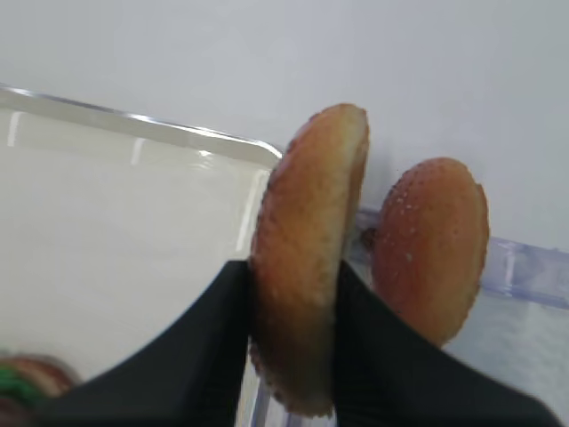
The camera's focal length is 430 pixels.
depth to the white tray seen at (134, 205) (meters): 0.28
